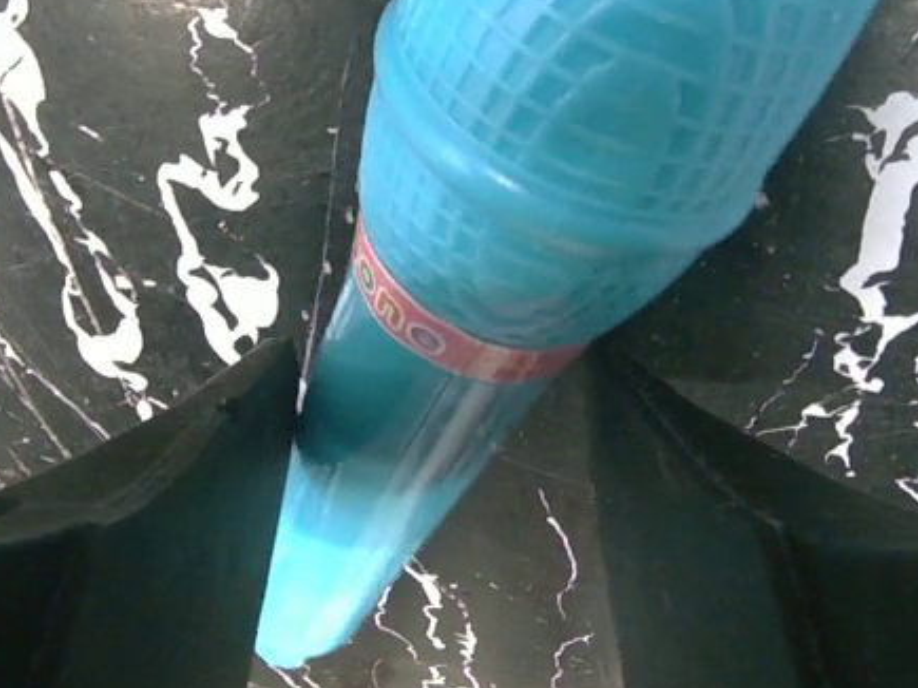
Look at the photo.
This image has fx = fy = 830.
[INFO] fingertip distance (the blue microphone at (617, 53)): 90 mm
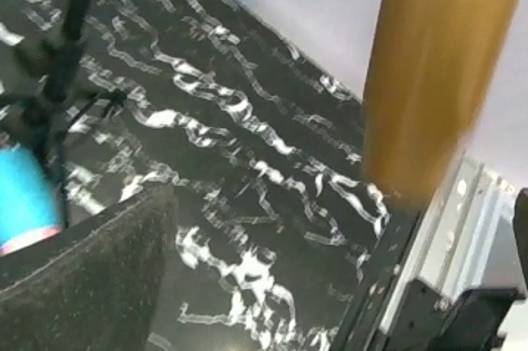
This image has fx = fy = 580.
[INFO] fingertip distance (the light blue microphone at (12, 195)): 317 mm
